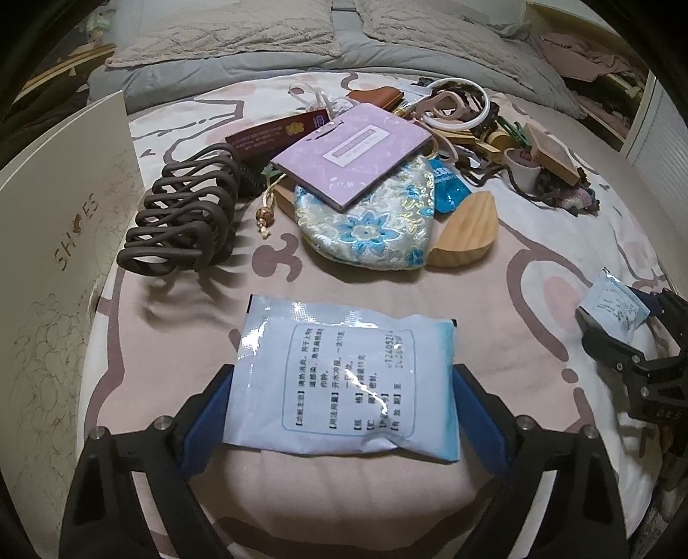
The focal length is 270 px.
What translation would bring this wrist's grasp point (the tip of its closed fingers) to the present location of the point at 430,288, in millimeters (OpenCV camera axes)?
(47, -38, 3)

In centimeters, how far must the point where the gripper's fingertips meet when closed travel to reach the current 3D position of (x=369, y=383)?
3.8

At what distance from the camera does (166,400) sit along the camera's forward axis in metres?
0.095

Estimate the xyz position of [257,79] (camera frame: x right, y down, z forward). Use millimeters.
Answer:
(-145, -374, 326)

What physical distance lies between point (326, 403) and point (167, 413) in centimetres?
7.4

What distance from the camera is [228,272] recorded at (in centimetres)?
13.8

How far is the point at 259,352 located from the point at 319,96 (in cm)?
23.8

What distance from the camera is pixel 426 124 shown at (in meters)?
0.224

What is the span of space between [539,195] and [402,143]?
0.166 metres

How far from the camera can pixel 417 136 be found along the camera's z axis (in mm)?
153

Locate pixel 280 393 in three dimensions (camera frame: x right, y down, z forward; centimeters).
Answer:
(-2.3, 3.7, 9.4)

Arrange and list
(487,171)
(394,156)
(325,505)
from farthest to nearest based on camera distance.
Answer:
(487,171) → (394,156) → (325,505)

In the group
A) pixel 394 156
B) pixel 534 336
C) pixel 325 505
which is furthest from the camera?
pixel 394 156

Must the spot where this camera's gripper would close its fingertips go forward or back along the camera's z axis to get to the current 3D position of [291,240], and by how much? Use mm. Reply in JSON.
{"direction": "forward", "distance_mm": 19}

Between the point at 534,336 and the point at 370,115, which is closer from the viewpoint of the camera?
the point at 534,336

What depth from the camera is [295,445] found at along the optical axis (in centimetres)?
8.7

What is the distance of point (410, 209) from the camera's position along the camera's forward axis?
135mm

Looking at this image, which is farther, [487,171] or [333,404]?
[487,171]

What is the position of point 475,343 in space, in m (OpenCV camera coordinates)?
(0.066, 0.023, 0.117)

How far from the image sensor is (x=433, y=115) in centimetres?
22.2

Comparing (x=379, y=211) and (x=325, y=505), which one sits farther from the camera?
(x=379, y=211)

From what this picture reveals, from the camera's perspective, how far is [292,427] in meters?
0.089

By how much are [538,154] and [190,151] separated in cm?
37.0

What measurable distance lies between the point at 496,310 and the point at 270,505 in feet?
0.473

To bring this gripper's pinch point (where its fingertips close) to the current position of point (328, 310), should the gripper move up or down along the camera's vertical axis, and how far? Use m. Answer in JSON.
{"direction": "up", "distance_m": 0.028}

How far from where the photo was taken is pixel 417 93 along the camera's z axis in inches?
8.44

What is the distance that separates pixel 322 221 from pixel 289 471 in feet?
0.387
